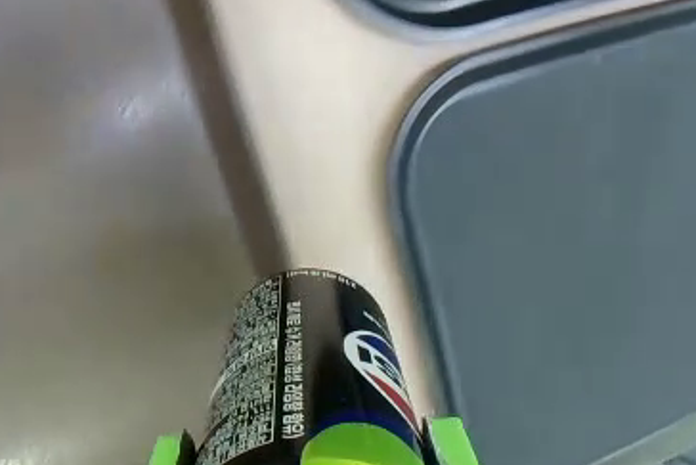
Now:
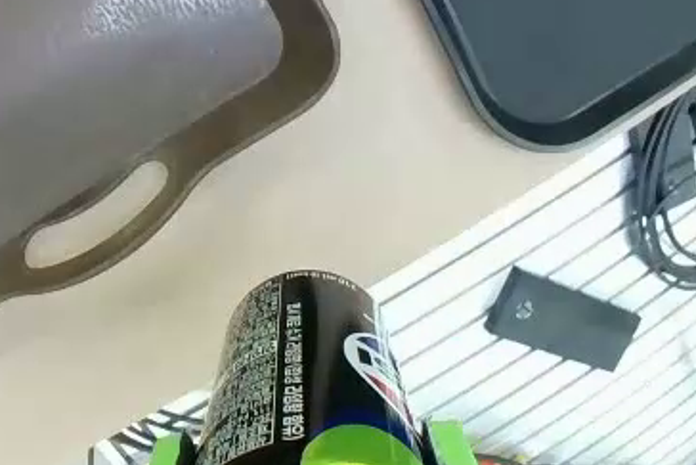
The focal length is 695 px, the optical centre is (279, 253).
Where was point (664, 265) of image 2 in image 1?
out of view
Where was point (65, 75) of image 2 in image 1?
[83, 399]
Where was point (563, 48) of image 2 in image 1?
[553, 434]
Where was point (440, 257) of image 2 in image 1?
out of view
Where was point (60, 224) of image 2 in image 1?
out of view
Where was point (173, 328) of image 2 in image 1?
out of view
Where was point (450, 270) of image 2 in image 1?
out of view
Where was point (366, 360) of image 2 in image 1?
on the gripper
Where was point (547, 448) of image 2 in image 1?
out of view
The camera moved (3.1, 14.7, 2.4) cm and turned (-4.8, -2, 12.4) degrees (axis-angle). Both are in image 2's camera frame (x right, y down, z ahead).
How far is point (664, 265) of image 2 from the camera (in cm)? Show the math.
In image 1: out of view, so can't triangulate
Depth ≈ 57.2 cm
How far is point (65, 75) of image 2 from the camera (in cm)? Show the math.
In image 1: (83, 399)
Lens distortion: too large to triangulate
Depth ≈ 31.3 cm
